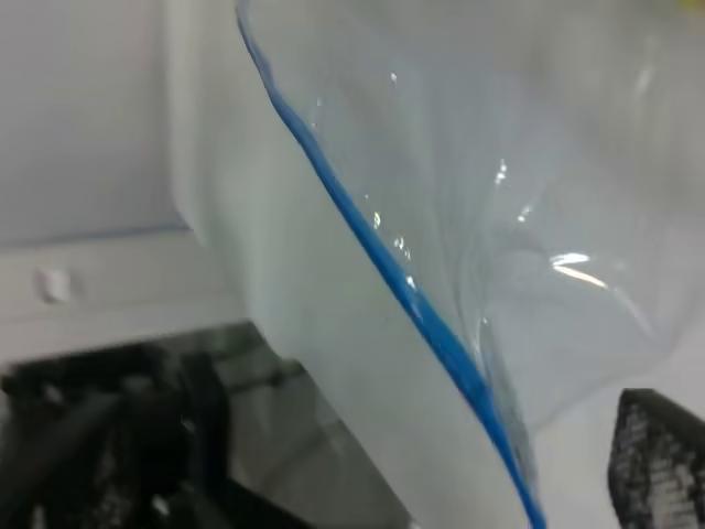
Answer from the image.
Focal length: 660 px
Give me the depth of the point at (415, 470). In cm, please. 36.6 centimeters
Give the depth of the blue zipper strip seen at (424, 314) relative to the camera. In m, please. 0.335 meters
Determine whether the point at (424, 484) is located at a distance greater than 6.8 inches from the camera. yep
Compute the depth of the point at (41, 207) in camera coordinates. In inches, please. 34.6 inches
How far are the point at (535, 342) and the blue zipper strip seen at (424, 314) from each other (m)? 0.083 meters
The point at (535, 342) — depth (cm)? 26.0 centimeters
